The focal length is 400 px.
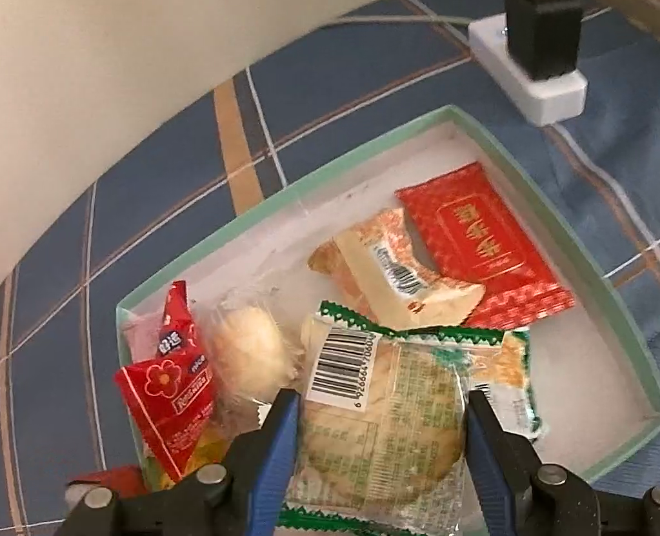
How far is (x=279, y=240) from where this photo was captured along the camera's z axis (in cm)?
27.5

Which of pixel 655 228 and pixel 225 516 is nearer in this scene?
pixel 225 516

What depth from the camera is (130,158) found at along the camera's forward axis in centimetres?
42.1

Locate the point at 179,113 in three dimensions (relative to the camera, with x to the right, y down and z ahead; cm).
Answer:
(-17.9, -18.1, 41.7)

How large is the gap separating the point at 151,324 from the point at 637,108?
1.269 ft

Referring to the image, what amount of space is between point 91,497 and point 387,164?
0.249 meters

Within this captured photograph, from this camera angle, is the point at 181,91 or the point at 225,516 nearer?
the point at 225,516

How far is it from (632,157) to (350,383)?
0.801 ft

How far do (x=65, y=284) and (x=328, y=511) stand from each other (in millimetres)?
412

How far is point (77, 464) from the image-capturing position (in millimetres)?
277

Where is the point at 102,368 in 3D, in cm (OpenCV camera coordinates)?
(-20.5, 8.4, 30.3)

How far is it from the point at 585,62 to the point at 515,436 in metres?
0.320

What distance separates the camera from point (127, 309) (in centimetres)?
27.9

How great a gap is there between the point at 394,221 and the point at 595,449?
168 millimetres

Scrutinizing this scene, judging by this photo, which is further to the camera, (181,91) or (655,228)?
(181,91)

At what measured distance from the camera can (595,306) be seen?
0.171m

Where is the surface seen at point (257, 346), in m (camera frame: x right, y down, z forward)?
(-0.038, 0.040, 0.200)

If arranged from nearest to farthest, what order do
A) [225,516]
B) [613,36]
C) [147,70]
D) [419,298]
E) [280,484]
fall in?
[225,516] < [280,484] < [419,298] < [613,36] < [147,70]

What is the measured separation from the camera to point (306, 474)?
107mm

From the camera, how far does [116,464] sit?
260 millimetres

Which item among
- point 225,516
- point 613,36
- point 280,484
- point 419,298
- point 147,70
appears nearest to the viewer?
point 225,516

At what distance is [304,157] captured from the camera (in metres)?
0.305

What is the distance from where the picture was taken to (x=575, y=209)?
207mm
